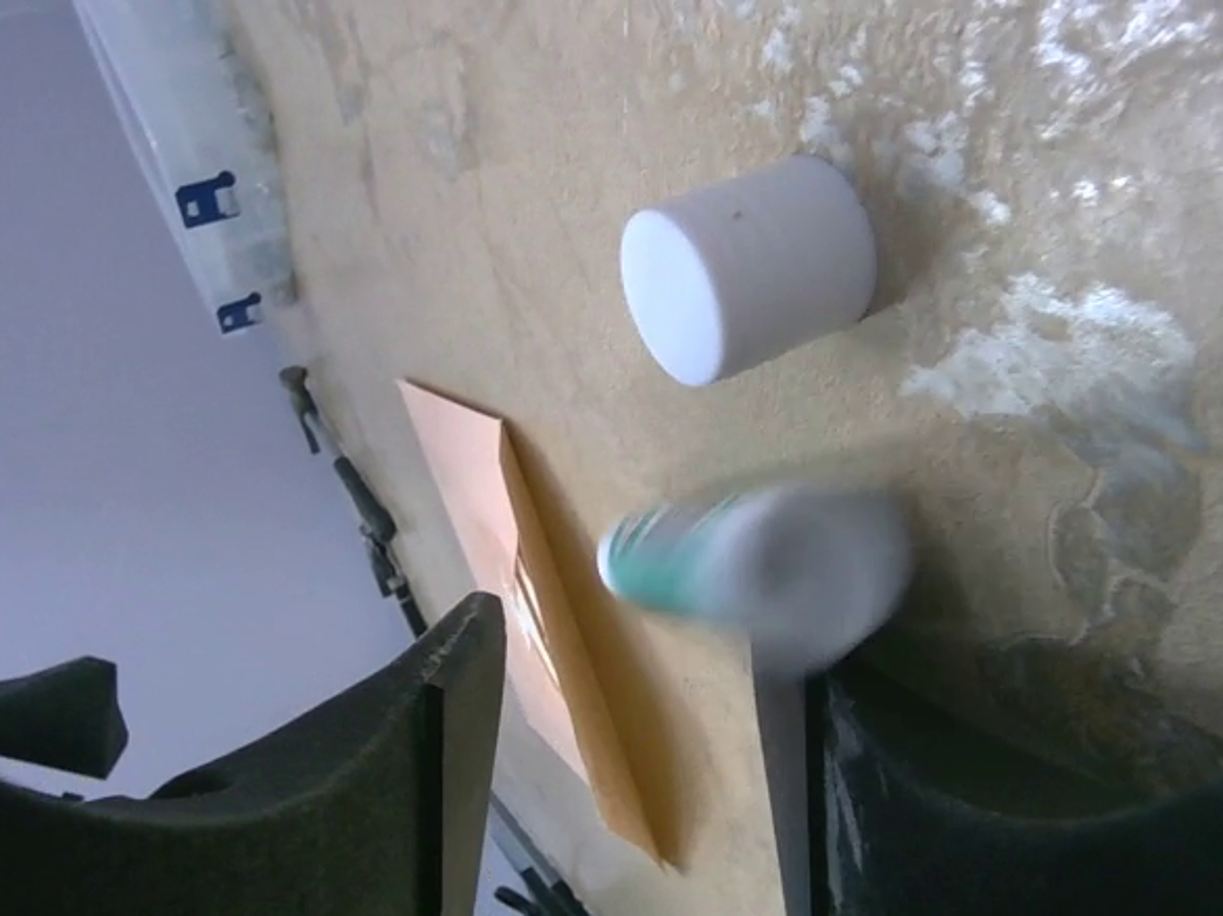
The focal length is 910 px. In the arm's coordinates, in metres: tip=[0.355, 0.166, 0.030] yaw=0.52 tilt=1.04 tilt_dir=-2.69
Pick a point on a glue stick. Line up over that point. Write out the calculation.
Glue stick: pixel (762, 568)
Going straight down, the gripper lands at: (757, 612)
Offset right in the image ≈ 0.026 m
Offset up in the image ≈ 0.047 m
Image right, in the arm's axes = (cos(yaw), sin(yaw)) = (cos(0.52), sin(0.52)) = (0.868, 0.497)
Image up, in the arm's axes = (-sin(yaw), cos(yaw)) = (-0.497, 0.868)
Move = offset right · image right + offset up · image up = 0.026 · (0.868, 0.497) + 0.047 · (-0.497, 0.868) = (-0.001, 0.054) m
Goal = tip + move = (0.355, 0.166) + (-0.001, 0.054) = (0.354, 0.220) m
Distance to move = √((-0.001)² + 0.054²) = 0.054 m
Lined up already (within 0.02 m)? 0.054 ≥ 0.02, so no
